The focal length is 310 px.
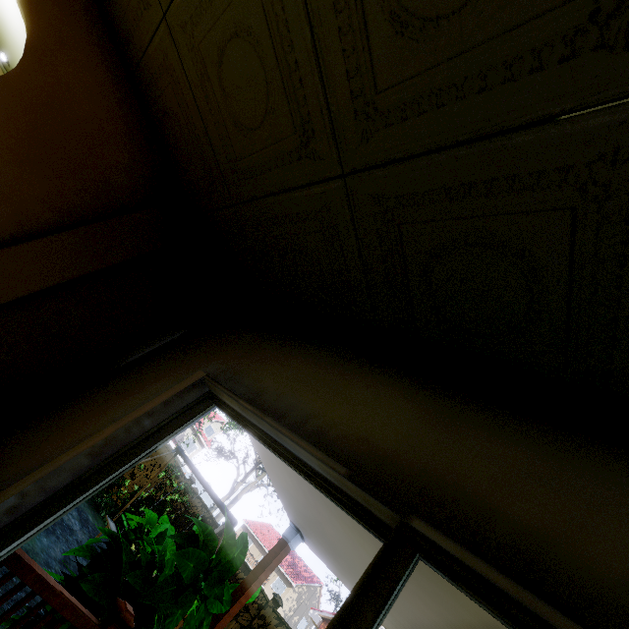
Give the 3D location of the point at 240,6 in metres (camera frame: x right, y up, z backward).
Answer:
(-0.31, 1.28, -1.31)

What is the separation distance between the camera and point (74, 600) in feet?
6.70

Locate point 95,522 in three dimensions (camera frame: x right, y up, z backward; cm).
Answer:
(-567, -539, -815)

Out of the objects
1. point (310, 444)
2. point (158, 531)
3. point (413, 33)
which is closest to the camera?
point (413, 33)

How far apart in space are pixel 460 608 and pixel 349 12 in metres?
2.78

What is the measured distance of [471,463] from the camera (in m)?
0.98

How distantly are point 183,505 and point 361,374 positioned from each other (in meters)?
13.3

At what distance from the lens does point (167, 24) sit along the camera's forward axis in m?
1.70

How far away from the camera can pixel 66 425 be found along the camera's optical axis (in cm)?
189

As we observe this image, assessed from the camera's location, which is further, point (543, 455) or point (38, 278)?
point (38, 278)

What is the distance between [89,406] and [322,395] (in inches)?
62.6

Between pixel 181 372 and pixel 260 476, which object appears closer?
pixel 181 372

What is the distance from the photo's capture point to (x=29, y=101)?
6.44 ft

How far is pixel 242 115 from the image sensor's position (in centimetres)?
161

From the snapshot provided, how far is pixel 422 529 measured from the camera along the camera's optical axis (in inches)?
32.5

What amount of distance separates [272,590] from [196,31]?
54528 millimetres

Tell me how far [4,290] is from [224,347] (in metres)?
1.38

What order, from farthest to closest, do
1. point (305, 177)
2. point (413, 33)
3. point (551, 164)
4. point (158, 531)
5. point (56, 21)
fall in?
point (158, 531) → point (56, 21) → point (305, 177) → point (413, 33) → point (551, 164)

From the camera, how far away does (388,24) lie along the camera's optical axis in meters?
0.96

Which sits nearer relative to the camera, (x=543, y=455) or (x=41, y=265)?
(x=543, y=455)

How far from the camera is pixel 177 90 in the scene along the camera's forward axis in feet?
6.31

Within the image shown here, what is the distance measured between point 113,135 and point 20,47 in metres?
3.56

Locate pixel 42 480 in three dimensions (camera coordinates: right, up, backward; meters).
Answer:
(-1.25, -0.76, -1.45)
